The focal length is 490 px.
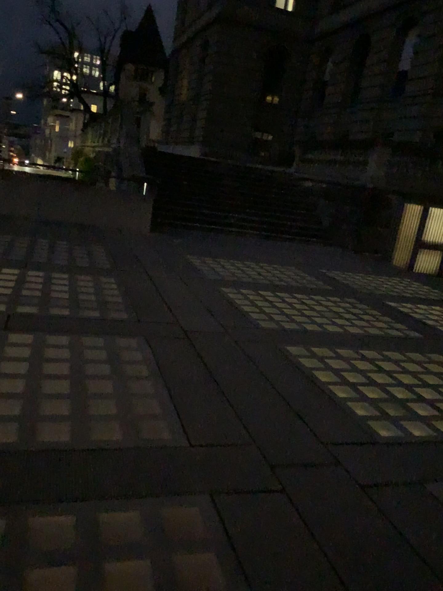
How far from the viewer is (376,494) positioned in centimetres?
251

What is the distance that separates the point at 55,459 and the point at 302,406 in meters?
1.69

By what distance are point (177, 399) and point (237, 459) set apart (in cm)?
69

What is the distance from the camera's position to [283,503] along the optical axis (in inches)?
91.0

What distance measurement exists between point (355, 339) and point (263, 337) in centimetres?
104

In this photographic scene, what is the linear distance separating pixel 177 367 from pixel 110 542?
5.87ft

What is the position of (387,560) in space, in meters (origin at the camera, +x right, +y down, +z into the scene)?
(0.71, 1.15, 2.07)

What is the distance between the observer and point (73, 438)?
2.57 meters

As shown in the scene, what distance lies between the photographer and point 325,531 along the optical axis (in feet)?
7.17

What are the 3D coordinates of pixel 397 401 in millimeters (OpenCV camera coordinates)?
(1331, 851, 3691)

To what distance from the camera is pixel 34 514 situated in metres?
1.98

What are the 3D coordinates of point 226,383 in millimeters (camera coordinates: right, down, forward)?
(39, 676, 3508)

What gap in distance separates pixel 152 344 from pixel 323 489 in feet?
6.35

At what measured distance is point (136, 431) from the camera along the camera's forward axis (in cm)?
271

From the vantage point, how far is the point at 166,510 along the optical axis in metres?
2.12

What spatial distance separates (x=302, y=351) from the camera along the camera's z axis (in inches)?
173

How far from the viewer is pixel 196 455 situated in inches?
101
